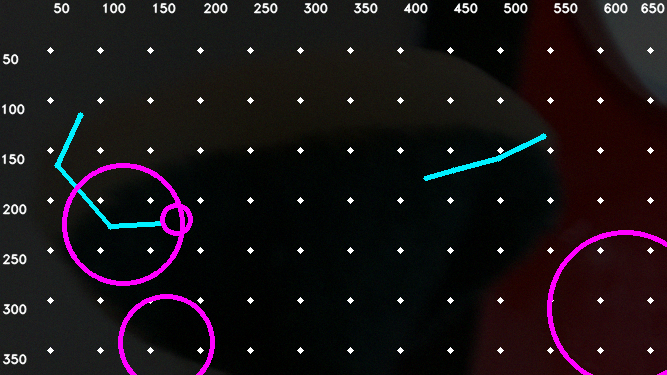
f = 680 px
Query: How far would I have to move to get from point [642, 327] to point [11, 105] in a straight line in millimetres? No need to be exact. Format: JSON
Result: {"answer_mm": 243}
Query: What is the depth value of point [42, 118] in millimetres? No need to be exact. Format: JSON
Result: {"answer_mm": 158}
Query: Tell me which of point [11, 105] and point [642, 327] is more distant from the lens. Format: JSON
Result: {"answer": "point [642, 327]"}
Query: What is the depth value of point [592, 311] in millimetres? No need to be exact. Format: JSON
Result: {"answer_mm": 260}
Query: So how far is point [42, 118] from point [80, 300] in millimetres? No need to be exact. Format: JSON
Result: {"answer_mm": 45}
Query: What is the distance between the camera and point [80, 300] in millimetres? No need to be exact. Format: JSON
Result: {"answer_mm": 169}
